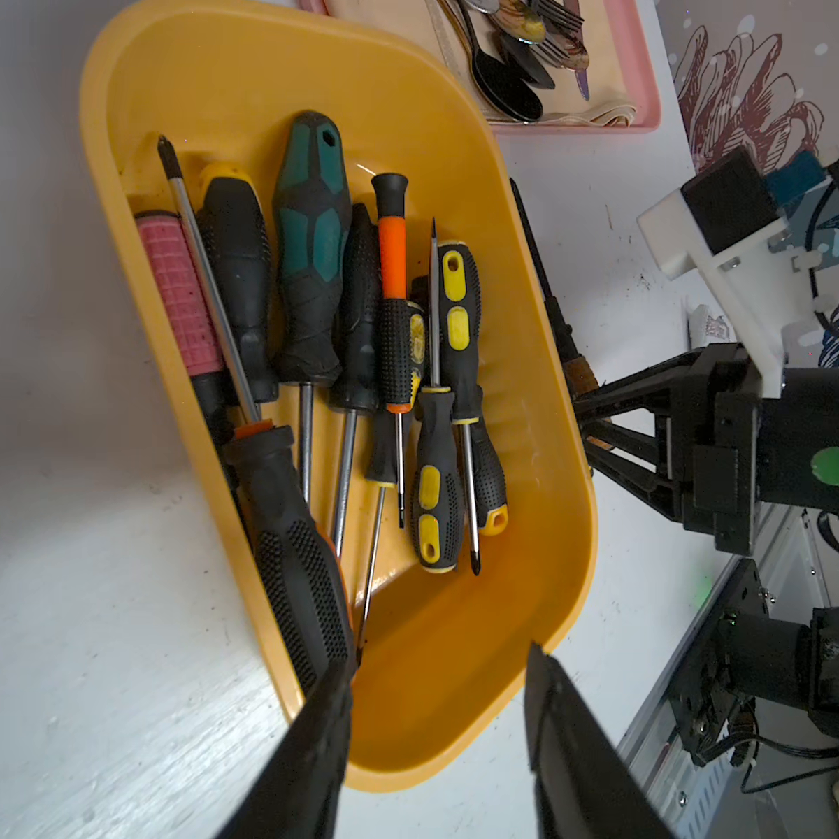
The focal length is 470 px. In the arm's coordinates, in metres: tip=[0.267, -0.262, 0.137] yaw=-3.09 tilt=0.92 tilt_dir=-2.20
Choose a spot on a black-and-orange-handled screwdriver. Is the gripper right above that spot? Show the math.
Black-and-orange-handled screwdriver: pixel (296, 561)
Spot straight below the gripper: (280, 611)
Offset right in the picture ≈ 0.005 m
Offset up in the picture ≈ 0.015 m
Picture right, in the arm's axes = (cos(yaw), sin(yaw)) = (cos(-3.09), sin(-3.09)) = (-0.999, -0.052)
Picture up, in the arm's axes = (-sin(yaw), cos(yaw)) = (0.052, -0.999)
Move = offset right × picture right + offset up × picture up = 0.005 × (-0.999, -0.052) + 0.015 × (0.052, -0.999) = (-0.004, -0.015) m
Goal = tip + move = (0.267, -0.262) + (-0.004, -0.015) = (0.263, -0.277) m
Distance to move = √((-0.004)² + (-0.015)²) = 0.016 m
Lined up (within 0.02 m)? 0.016 < 0.02, so yes
